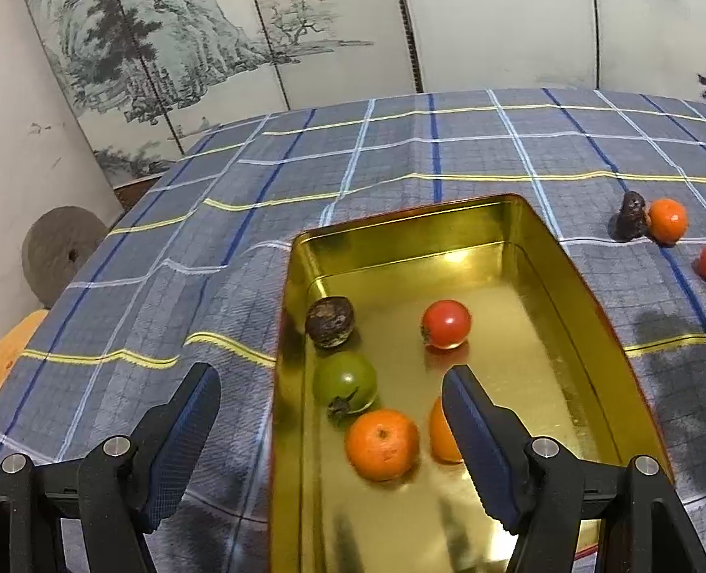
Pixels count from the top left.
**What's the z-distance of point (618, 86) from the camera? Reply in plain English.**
It's roughly 28.7 in from the lens.

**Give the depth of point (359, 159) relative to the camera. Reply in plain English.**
It's about 17.9 in away.

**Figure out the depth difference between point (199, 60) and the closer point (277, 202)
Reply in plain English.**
Close to 25.6 in.

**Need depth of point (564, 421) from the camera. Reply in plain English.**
Roughly 7.3 in from the viewpoint.

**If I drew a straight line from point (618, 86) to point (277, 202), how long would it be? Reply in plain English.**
Around 37.6 in.

